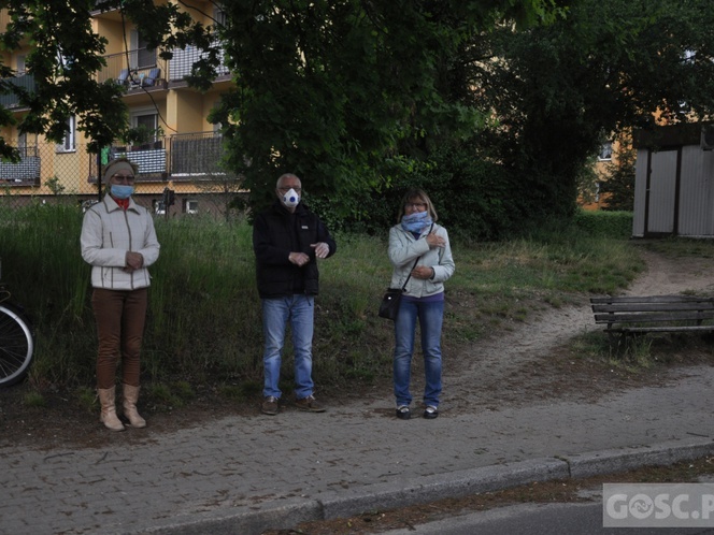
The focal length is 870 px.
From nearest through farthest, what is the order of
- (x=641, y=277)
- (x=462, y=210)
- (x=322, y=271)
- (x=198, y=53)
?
(x=198, y=53) → (x=322, y=271) → (x=641, y=277) → (x=462, y=210)

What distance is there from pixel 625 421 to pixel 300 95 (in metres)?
4.22

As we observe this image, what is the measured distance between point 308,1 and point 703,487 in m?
5.77

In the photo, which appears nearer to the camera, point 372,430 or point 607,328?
point 372,430

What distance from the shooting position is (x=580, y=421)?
7701 millimetres

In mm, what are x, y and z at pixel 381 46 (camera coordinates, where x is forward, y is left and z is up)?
(8458, -236, 2159)

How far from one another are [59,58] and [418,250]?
5583mm

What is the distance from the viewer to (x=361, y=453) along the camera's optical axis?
639cm

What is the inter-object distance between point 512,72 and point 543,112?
1299 mm

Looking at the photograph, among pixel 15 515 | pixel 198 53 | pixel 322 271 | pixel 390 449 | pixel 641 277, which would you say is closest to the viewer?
pixel 15 515

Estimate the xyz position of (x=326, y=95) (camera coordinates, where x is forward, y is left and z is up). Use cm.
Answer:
(841, 30, 168)

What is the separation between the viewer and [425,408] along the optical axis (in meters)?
7.67

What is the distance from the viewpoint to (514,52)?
702 inches

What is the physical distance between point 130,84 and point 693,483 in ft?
27.6

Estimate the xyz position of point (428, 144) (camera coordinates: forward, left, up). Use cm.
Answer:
(1093, -90, 155)

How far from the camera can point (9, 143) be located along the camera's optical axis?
10.6 metres

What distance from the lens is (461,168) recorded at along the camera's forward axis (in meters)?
19.2

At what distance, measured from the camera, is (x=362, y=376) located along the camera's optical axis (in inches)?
350

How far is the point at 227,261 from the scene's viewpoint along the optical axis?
10265 millimetres

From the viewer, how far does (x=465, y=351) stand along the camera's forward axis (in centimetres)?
1037

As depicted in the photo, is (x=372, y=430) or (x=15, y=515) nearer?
(x=15, y=515)

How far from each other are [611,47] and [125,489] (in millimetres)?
6977

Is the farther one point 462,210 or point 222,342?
point 462,210
